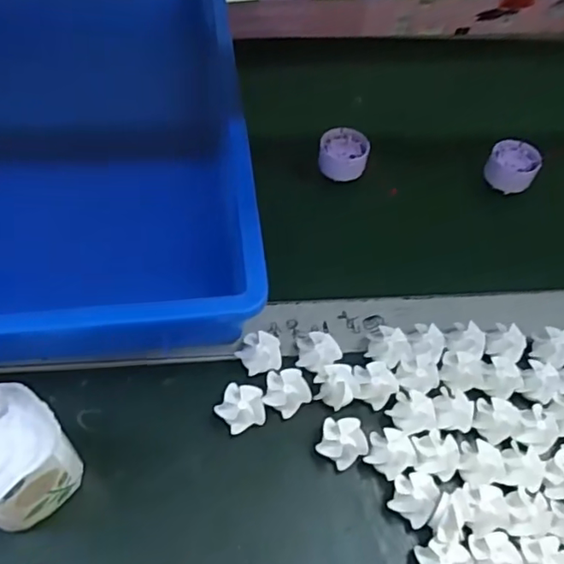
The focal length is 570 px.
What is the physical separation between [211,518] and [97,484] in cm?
8.0

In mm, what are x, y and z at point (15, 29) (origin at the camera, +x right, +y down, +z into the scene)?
(-331, -314, 706)

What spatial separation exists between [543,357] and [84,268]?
1.799 feet

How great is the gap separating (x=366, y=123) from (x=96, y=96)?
0.465 m

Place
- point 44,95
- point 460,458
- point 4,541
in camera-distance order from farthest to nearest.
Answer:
point 44,95 → point 460,458 → point 4,541

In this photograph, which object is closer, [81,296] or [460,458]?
[460,458]

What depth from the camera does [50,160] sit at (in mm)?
721

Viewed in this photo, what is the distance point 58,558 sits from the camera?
357 millimetres

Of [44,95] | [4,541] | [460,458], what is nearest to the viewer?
[4,541]

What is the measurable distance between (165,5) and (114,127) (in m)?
0.183

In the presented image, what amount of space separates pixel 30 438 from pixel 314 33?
1.850ft

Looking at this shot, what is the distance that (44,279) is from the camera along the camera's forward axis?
70.6 centimetres

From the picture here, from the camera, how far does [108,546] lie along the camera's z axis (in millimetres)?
364

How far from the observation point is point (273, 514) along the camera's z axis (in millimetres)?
375

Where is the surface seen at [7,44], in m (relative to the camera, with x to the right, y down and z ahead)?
(-0.338, -0.293, 0.700)

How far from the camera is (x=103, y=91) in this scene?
0.753 m

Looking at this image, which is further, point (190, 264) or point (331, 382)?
point (190, 264)

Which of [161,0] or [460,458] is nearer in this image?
[460,458]

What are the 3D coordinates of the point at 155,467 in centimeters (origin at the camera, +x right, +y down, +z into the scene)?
(-8.7, 12.8, 39.0)

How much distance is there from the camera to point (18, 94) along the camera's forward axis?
0.699 metres

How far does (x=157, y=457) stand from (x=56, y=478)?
70 mm

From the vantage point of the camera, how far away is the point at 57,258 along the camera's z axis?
28.24 inches

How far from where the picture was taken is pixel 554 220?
2.932ft
